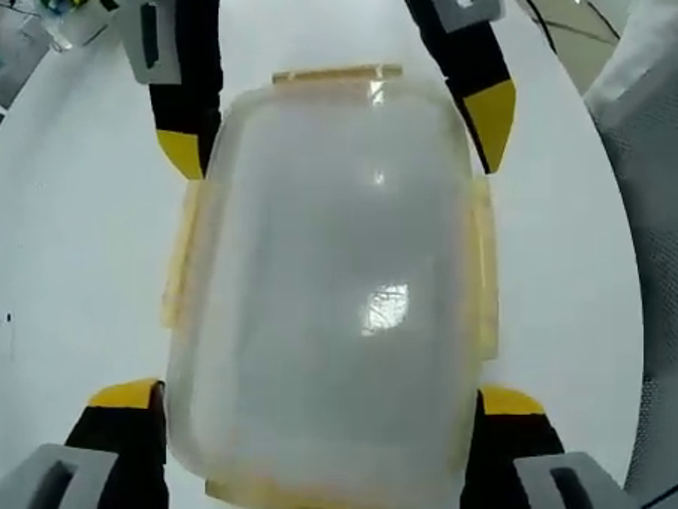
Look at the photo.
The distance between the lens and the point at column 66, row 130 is 29.9 cm.
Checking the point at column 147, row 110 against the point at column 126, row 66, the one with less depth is the point at column 147, row 110.
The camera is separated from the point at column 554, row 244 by 16.3 cm.
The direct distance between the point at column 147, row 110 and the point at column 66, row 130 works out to 19.4 cm.
